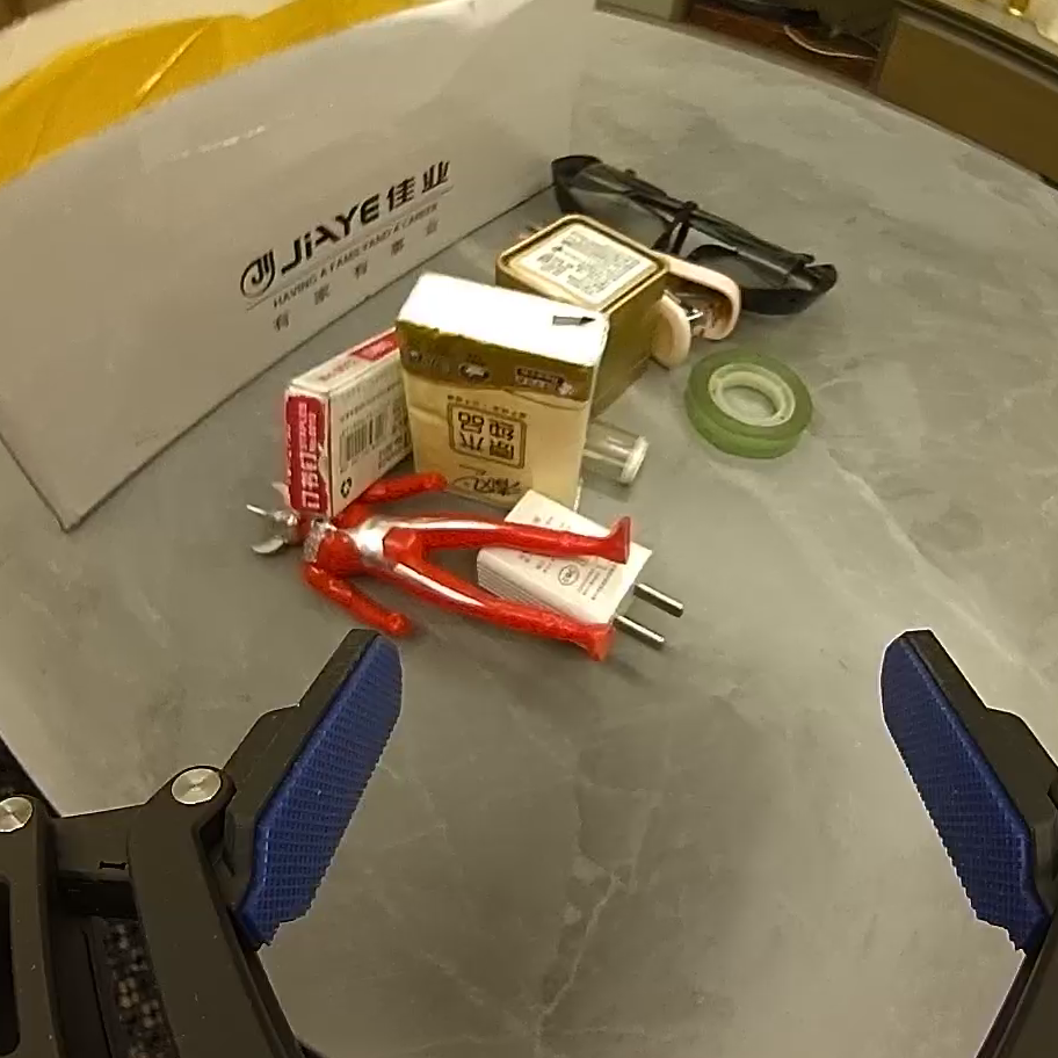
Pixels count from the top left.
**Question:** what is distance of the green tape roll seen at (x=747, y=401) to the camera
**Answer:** roughly 0.281 m

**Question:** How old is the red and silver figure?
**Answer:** I can't tell its age from a photo.

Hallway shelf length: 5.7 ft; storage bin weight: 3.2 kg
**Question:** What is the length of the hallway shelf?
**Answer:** The hallway shelf is 5.7 ft long.

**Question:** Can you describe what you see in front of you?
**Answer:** A cluster of small items sits on a grey marbled surface, including a red and silver toy figure, a white plug, some small boxes and packets, a roll of green tape and a dark pair of glasses. A large pale box or bag with printed lettering stands behind them on the left. Two gripper fingers with blue pads reach in from the lower corners.

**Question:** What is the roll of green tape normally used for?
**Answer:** Sticking things together.

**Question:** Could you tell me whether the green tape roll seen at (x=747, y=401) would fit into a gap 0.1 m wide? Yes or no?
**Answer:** yes

